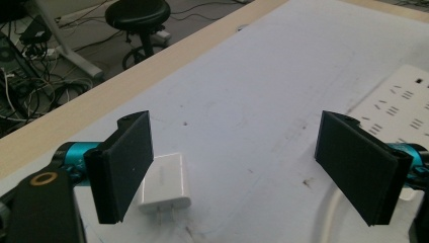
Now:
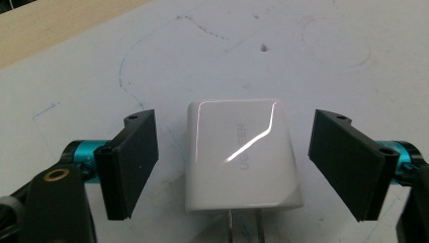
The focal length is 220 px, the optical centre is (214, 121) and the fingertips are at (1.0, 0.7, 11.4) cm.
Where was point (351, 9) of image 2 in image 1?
[236, 93]
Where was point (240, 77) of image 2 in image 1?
[171, 142]
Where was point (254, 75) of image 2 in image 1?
[179, 140]
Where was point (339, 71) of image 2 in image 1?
[226, 130]
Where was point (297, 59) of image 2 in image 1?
[204, 127]
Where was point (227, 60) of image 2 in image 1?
[164, 133]
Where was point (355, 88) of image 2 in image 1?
[234, 138]
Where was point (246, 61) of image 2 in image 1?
[175, 132]
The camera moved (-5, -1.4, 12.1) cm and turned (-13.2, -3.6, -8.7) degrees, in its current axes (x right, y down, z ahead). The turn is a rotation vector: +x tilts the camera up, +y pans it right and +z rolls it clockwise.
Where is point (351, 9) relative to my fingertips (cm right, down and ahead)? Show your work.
Same point in image 1: (236, 93)
Lens distortion: small
With the camera's turn undone = (236, 93) rotated by (13.2, 3.6, 8.7) degrees = (260, 44)
Shift in x = 260 - 351 = -91 px
Pixels from centre = 260 - 214 = 46 px
Depth = (focal length * move right - pixels from centre * move ahead) / shift = (220 * (-5) - 46 * 12.1) / (-91) = (-1100 - 556.6) / (-91) = -1656.6 / (-91) = 18.2 cm
Right of the camera ~ 11.4 cm
Down from the camera ~ -9.4 cm
From the fingertips = (right, down, depth) - fingertips = (11.4, -9.4, 18.2) - (1.0, 0.7, 11.4) = (10.4, -10.1, 6.8) cm
If I closed now, would that point be between the fingertips? no
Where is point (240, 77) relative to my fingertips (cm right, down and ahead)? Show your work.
Same point in image 1: (171, 142)
Lens distortion: small
With the camera's turn undone = (171, 142) rotated by (13.2, 3.6, 8.7) degrees = (186, 86)
Shift in x = 186 - 240 = -54 px
Pixels from centre = 186 - 214 = -28 px
Depth = (focal length * move right - pixels from centre * move ahead) / shift = (220 * (-5) - (-28) * 12.1) / (-54) = (-1100 - (-338.8)) / (-54) = -761.2 / (-54) = 14.1 cm
Right of the camera = (x - centre x) * depth / focal length = (240 - 214) * 14.1 / 220 = 1.7 cm
Down from the camera = (y - centre y) * depth / focal length = (77 - 121) * 14.1 / 220 = -2.8 cm
From the fingertips = (right, down, depth) - fingertips = (1.7, -2.8, 14.1) - (1.0, 0.7, 11.4) = (0.7, -3.5, 2.7) cm
If I closed now, would that point be between the fingertips? no
